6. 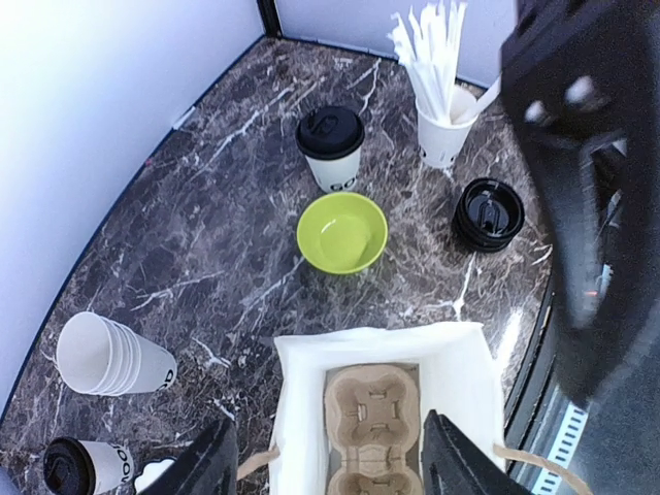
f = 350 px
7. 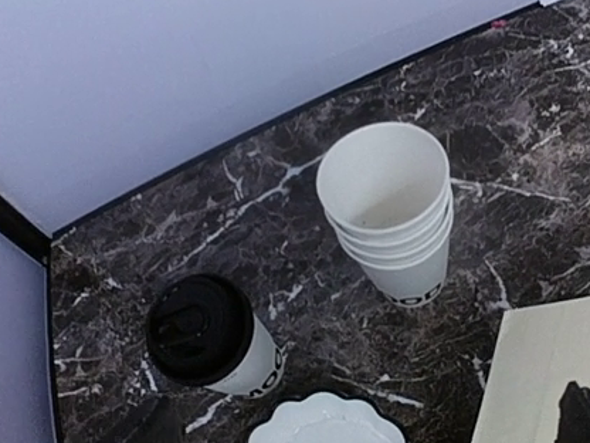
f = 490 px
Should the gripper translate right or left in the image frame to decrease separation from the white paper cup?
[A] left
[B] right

[B]

